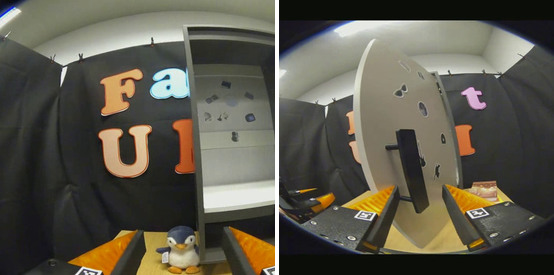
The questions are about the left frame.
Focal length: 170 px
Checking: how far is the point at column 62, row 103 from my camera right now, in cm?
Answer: 114.7 cm.
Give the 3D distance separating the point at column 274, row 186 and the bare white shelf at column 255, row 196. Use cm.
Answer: 14.5 cm.
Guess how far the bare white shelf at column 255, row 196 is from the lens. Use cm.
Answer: 38.7 cm.
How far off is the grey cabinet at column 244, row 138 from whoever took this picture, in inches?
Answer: 24.5 in.
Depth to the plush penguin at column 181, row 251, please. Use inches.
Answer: 17.7 in.
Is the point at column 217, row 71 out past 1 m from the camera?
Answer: No.
